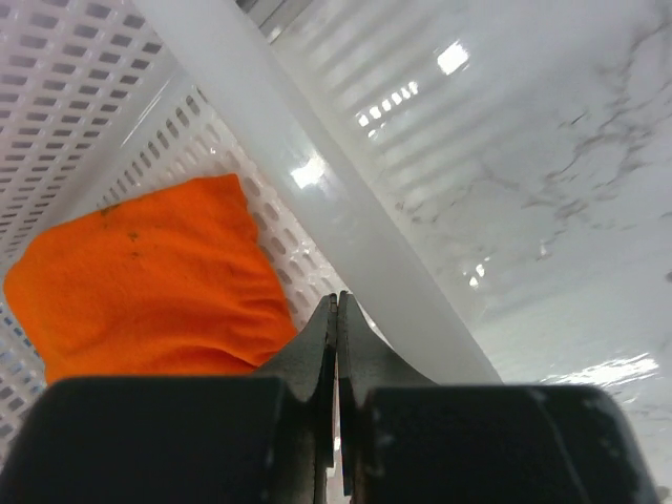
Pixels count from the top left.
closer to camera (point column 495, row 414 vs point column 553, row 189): point column 495, row 414
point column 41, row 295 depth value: 22.3 cm
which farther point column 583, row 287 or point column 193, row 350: point column 193, row 350
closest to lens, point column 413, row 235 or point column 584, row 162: point column 584, row 162
